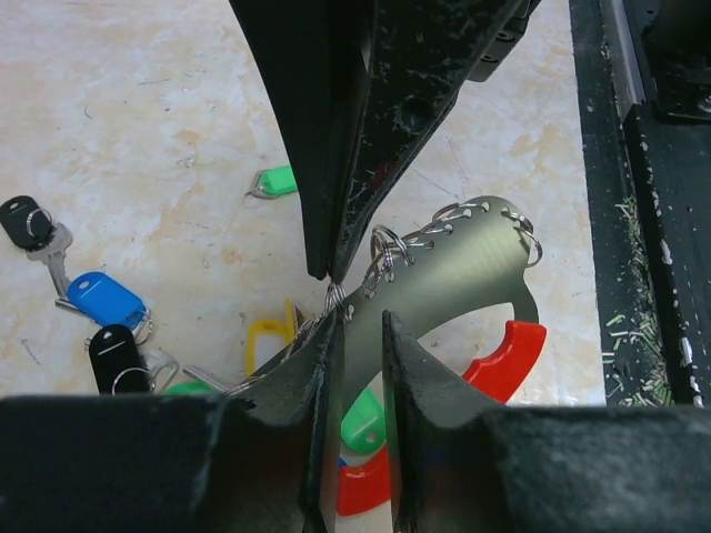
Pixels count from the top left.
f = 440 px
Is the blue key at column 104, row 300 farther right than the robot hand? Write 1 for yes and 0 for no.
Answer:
0
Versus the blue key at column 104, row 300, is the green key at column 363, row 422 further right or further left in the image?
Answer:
right
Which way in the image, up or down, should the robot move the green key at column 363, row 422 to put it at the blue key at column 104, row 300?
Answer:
up
